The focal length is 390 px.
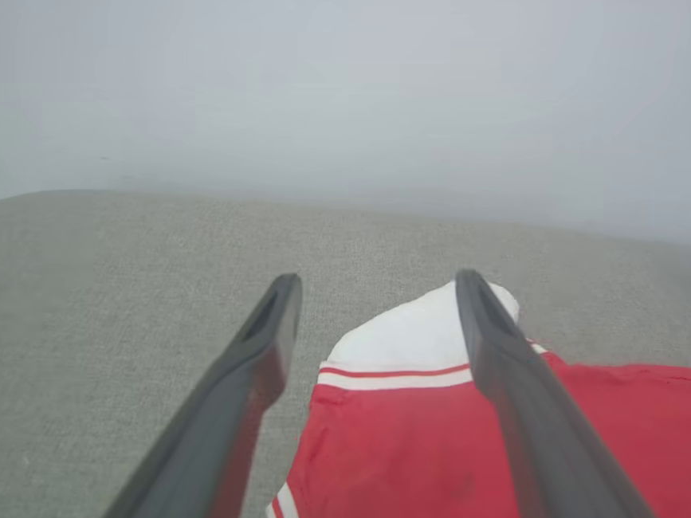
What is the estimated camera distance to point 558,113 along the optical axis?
20.11 inches

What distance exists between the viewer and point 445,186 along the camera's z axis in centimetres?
60.2

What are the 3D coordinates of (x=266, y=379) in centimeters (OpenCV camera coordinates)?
(-1.6, 2.5, 8.5)

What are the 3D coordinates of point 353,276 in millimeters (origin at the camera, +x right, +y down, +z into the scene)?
(7, 15, 351)

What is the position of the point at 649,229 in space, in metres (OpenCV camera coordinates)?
(0.541, -0.054, 0.633)

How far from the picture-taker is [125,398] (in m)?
0.259

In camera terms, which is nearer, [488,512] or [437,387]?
[488,512]

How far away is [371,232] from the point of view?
16.19 inches

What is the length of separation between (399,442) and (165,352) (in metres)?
0.169

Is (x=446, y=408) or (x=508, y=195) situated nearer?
(x=446, y=408)

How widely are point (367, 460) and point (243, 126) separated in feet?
1.569

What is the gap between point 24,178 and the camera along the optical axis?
0.656 meters

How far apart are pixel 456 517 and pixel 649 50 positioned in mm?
578

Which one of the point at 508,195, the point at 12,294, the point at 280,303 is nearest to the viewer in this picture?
the point at 280,303

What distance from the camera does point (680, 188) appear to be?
57.4 centimetres

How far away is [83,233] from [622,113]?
0.664 metres

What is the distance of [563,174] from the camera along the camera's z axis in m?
0.573

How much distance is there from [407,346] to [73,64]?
0.554 m

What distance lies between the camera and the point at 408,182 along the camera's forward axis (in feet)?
1.979

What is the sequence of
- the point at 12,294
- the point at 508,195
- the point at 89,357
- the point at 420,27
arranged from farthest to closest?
the point at 508,195 > the point at 420,27 > the point at 12,294 > the point at 89,357

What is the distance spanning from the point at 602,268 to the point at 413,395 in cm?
27.0

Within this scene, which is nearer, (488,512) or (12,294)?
(488,512)

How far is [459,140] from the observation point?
0.550m
